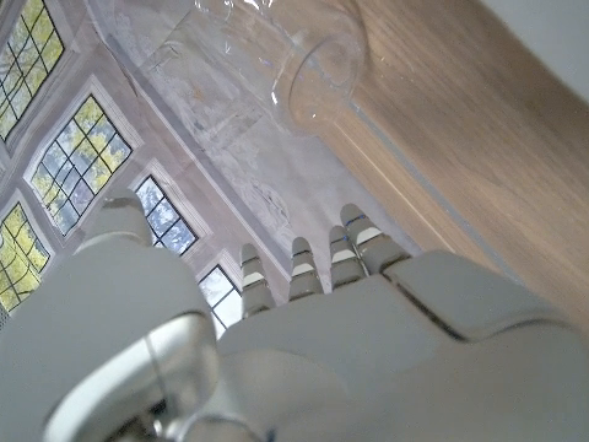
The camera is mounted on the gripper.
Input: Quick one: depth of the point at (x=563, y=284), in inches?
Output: about 7.9 in
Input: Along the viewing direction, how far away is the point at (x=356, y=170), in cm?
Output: about 47.5 cm
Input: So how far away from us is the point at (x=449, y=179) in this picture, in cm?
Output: about 22.3 cm
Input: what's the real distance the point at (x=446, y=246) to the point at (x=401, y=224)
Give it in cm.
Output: about 12.3 cm
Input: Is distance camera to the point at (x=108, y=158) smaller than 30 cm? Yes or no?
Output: no
